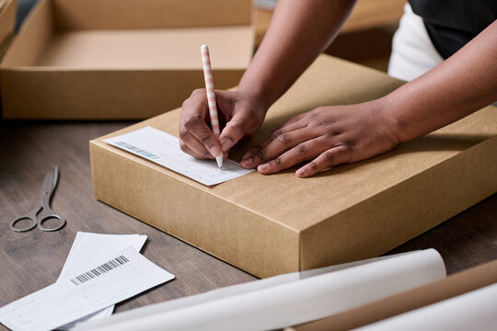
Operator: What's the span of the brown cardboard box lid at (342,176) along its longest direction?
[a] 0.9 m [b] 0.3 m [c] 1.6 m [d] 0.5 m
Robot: d
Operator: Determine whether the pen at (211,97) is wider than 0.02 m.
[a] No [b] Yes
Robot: a
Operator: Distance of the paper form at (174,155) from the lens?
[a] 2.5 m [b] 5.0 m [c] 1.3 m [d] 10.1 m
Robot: c
